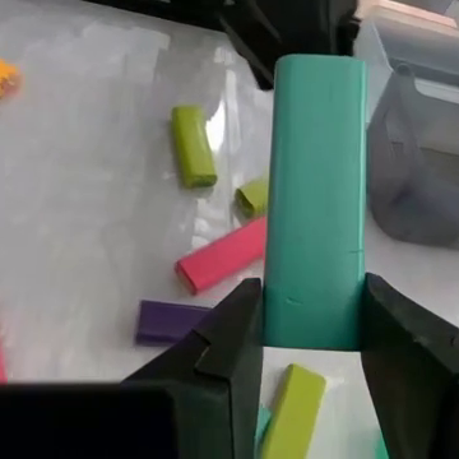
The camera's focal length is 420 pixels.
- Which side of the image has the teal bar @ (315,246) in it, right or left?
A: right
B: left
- A
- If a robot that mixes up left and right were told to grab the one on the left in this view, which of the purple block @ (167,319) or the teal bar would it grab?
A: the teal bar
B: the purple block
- A
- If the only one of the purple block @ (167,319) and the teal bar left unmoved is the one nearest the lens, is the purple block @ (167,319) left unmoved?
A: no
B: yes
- A
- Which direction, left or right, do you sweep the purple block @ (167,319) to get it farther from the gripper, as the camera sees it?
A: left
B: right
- A
